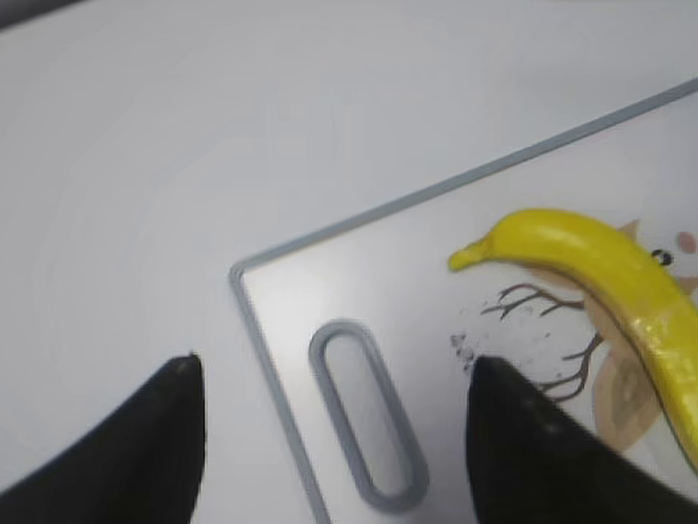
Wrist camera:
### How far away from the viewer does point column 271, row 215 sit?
Approx. 40.2 cm

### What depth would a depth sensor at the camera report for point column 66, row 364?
Approx. 39.0 cm

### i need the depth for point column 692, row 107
Approx. 39.7 cm

